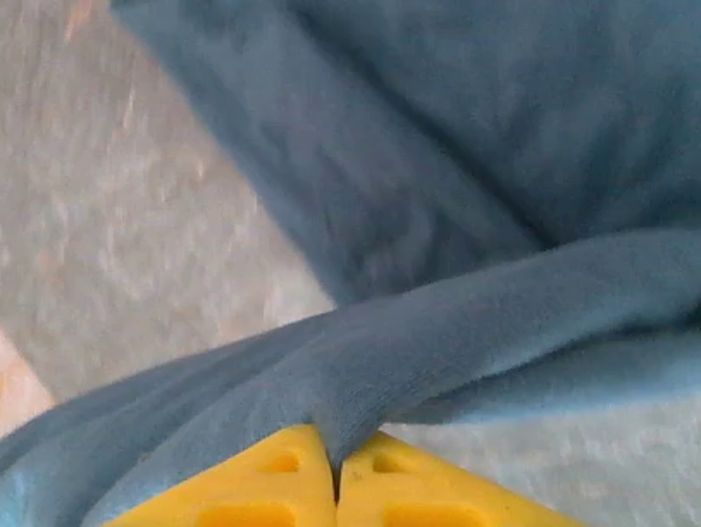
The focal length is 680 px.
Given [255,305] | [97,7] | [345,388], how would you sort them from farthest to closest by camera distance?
1. [255,305]
2. [97,7]
3. [345,388]

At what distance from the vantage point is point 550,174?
0.24 metres

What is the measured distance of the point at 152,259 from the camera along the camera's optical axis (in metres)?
0.43

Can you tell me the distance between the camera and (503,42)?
0.736 ft

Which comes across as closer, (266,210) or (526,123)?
(526,123)

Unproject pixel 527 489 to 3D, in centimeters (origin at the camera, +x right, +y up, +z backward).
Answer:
(9.6, -12.1, -37.5)

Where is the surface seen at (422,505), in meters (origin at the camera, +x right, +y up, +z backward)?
(0.008, -0.025, -0.073)

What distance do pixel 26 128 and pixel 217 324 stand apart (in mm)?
176

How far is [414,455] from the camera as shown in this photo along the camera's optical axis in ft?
0.27

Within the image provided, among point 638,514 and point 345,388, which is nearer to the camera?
point 345,388

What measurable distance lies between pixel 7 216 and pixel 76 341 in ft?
0.42

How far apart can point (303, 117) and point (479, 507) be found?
22.7 cm

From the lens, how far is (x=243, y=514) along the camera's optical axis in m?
0.07

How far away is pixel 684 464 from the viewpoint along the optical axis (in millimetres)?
308

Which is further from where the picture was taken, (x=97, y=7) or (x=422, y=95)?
(x=97, y=7)

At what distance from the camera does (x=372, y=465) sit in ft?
0.27

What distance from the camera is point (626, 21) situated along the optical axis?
20.2 centimetres

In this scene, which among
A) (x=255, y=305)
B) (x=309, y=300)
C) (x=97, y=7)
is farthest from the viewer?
(x=255, y=305)

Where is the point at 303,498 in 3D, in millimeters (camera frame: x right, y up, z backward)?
(-5, -24, -73)

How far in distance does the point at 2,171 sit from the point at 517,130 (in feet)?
1.26

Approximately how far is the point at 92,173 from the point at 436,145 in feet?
0.81

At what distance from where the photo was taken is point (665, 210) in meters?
0.23
